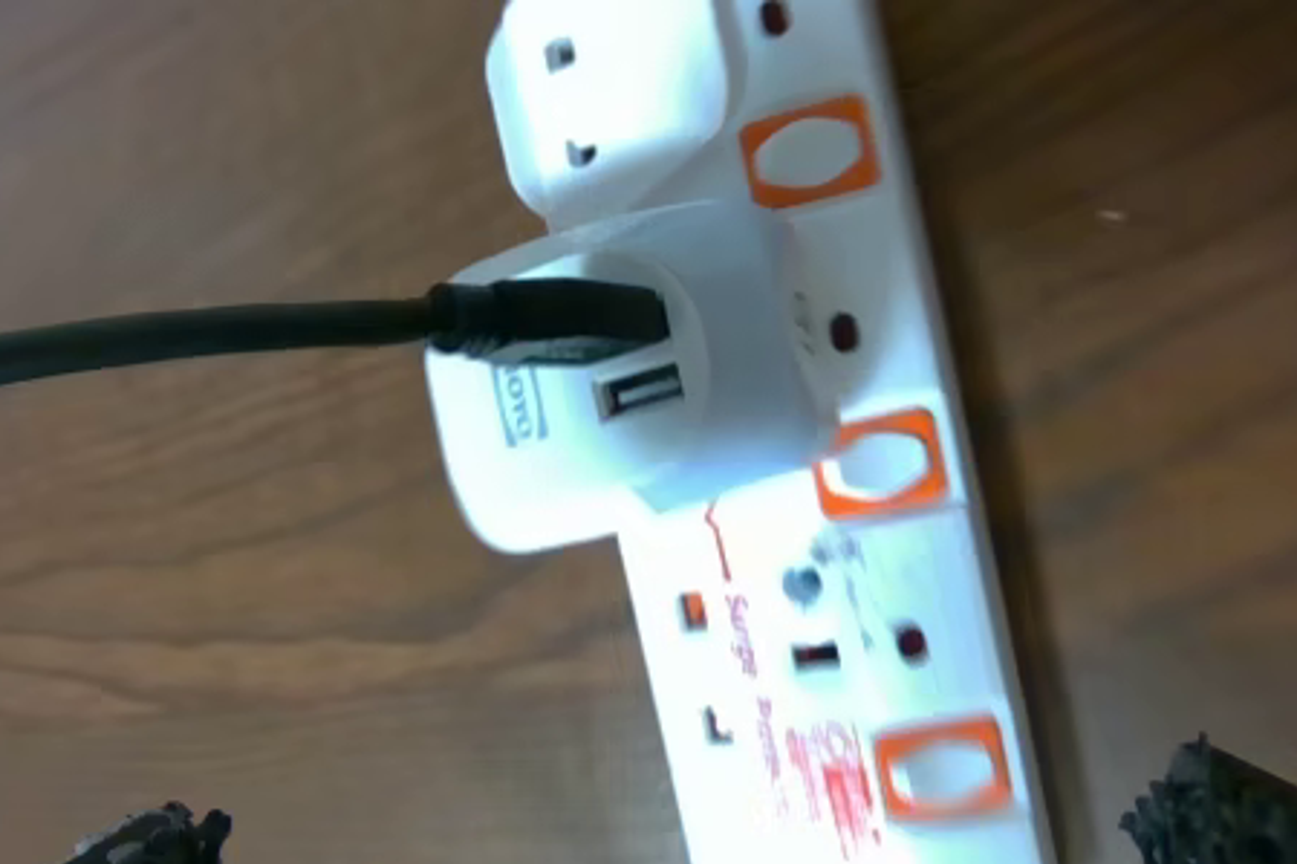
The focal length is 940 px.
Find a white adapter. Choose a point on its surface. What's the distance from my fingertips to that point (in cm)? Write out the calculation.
Where the fingertips would meet: at (645, 859), depth ≈ 9.5 cm
White adapter: at (593, 446), depth ≈ 14.7 cm
Ahead = object depth − fingertip depth = 14.7 − 9.5 = 5.2 cm
Right of the fingertips ≈ -0.8 cm
Down from the fingertips ≈ -4.6 cm
Total distance = √(ahead² + right² + down²) = √(5.2² + (-0.8)² + (-4.6)²) = 7.0 cm
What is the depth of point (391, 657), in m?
0.253
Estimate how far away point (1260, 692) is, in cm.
16.0
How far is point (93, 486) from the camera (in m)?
0.305
